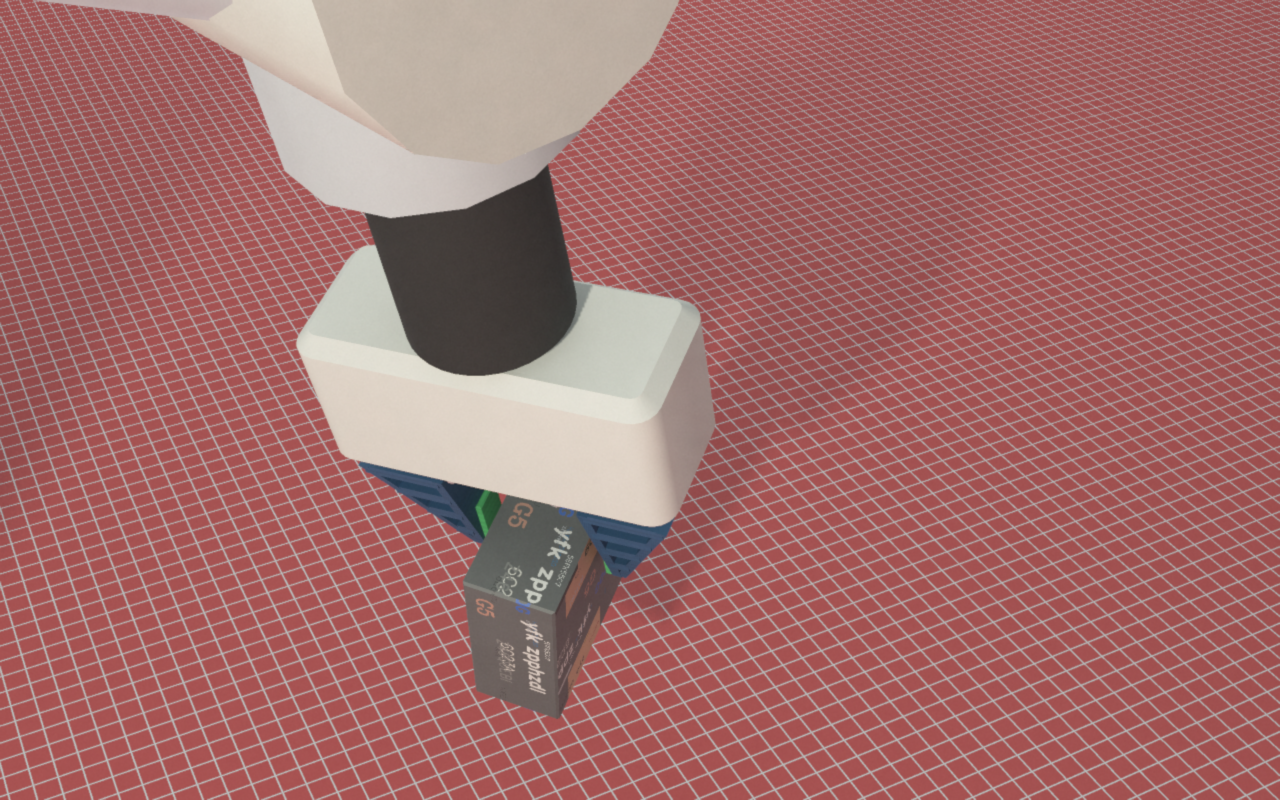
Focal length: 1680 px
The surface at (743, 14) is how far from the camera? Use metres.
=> about 1.189 m
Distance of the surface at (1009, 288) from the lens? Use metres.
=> about 0.891 m
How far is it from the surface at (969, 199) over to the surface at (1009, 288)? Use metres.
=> about 0.097 m
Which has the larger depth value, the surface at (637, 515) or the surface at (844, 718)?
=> the surface at (844, 718)
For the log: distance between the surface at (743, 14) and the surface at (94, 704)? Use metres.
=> about 0.727 m
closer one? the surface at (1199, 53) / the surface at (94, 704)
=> the surface at (94, 704)
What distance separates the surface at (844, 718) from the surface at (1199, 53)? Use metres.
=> about 0.682 m
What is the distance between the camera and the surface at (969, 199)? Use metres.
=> about 0.970 m
